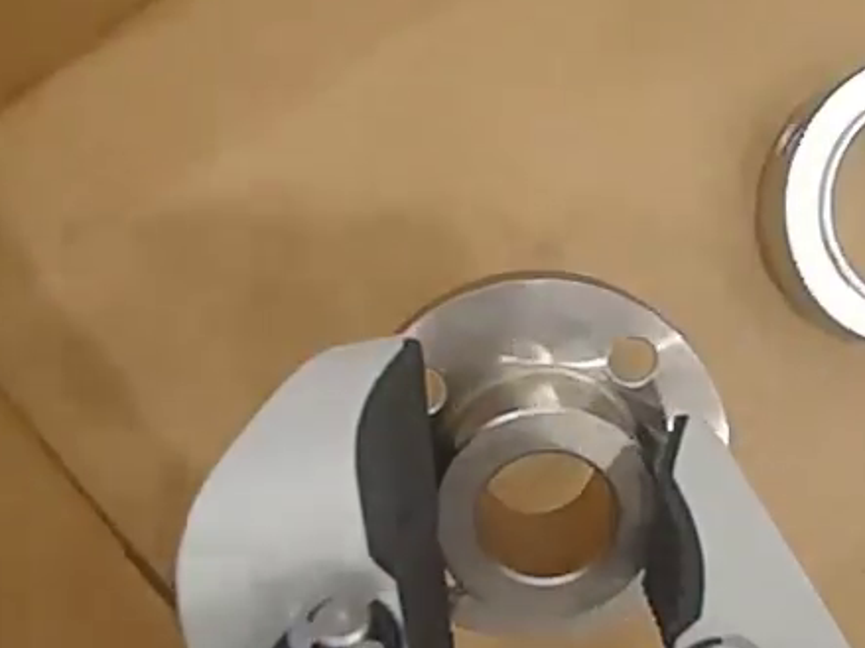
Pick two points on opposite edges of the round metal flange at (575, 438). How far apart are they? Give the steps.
Physical size: about 4.8 cm
Edge pixels: (551, 276), (602, 611)
Size in pixels = sqrt((602 - 551)^2 + (611 - 276)^2) = 339 px
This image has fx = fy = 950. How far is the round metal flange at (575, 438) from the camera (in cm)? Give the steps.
Depth = focal length * physical size / size in pixels = 950 * 4.8 / 339 = 13.5 cm
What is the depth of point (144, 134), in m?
0.161
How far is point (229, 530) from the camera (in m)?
0.094
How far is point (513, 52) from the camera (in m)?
0.165
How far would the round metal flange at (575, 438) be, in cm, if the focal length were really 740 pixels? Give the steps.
Depth = focal length * physical size / size in pixels = 740 * 4.8 / 339 = 10.5 cm
